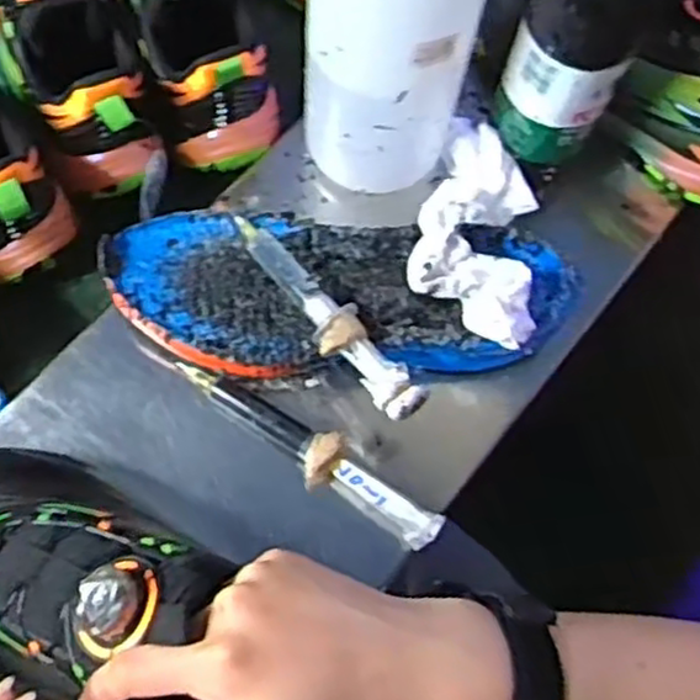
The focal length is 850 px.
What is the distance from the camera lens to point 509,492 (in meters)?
1.139

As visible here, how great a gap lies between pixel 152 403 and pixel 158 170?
0.155 m

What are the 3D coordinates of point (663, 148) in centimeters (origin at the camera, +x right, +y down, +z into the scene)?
(20.1, -13.1, 56.6)

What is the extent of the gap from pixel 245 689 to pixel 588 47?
0.356 m

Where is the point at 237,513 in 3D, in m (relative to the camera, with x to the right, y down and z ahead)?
(-0.066, 0.094, 0.494)

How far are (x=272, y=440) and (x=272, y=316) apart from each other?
0.075 m

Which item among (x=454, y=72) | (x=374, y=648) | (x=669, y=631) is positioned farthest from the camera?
(x=454, y=72)

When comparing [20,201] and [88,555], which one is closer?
[88,555]

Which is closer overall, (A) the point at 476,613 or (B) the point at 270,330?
(A) the point at 476,613

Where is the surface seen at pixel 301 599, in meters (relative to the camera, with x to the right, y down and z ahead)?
(-0.020, 0.098, 0.340)

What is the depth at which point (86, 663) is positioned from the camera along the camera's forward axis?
364 millimetres

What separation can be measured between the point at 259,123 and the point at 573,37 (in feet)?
0.704

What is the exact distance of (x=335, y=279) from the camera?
1.692ft

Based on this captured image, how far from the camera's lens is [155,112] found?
56.8 cm

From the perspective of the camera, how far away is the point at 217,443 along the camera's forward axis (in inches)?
19.81

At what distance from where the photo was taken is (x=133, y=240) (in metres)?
0.520

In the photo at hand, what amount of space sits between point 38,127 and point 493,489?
2.612ft

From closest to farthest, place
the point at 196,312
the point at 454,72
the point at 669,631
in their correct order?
the point at 669,631 < the point at 454,72 < the point at 196,312

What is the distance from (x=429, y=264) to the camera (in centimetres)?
48.1

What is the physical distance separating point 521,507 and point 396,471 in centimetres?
62.9

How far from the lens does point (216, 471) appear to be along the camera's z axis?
498 millimetres

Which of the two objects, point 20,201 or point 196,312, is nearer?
point 20,201

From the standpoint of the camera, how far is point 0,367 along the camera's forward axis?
54.1 cm
